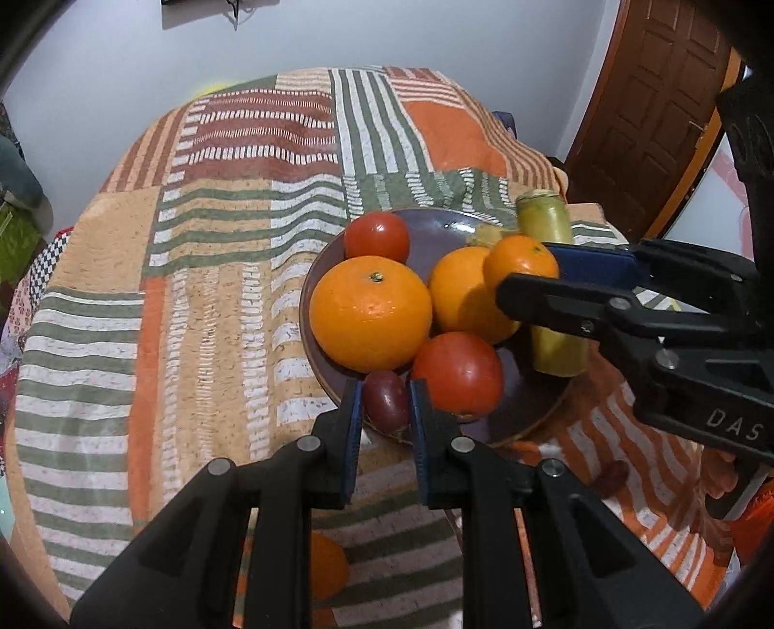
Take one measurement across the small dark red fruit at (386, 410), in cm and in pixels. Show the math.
Physical size: about 3.0 cm
Edge pixels: (383, 371), (388, 436)
Size in pixels = sqrt((388 - 383)^2 + (436 - 371)^2) = 65 px
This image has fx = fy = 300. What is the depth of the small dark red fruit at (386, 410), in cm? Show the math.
Distance = focal length * physical size / size in pixels = 300 * 3.0 / 65 = 13.8 cm
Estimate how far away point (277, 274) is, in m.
0.210
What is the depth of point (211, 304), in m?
0.190
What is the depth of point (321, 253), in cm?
21.2
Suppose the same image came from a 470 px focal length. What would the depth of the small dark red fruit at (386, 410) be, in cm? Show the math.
Distance = focal length * physical size / size in pixels = 470 * 3.0 / 65 = 21.7 cm
